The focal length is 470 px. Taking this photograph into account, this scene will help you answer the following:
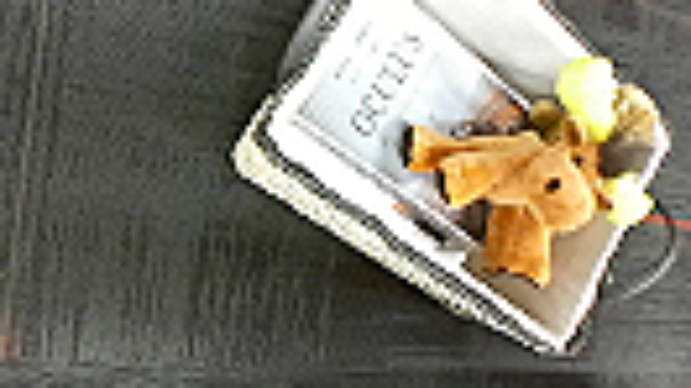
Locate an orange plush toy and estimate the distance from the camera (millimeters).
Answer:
(520, 186), 429 millimeters

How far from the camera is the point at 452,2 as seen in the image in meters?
0.509

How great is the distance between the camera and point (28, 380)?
18.45 inches

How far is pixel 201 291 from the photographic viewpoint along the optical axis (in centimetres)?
52.7

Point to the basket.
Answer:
[374,243]

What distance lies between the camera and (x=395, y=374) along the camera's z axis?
0.607 m

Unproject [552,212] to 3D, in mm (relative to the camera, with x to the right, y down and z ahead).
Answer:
(169, 15, 382)

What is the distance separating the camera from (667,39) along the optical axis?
767 mm

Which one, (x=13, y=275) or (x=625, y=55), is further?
(x=625, y=55)

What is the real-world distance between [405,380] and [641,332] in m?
0.429

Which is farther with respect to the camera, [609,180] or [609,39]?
[609,39]

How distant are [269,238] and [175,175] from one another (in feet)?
0.413

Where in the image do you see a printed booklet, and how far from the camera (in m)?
(389, 81), 0.486 m

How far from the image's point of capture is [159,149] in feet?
1.681

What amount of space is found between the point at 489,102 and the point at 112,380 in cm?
51.1

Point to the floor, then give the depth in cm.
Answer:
(86,228), 48.9 cm

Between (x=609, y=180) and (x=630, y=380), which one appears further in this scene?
(x=630, y=380)

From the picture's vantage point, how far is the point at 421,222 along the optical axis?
54.3 cm

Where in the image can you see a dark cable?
(672, 233)

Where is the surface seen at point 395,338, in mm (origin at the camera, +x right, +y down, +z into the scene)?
(66, 190, 607)

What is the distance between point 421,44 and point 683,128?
556mm

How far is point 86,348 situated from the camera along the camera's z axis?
48.7 cm
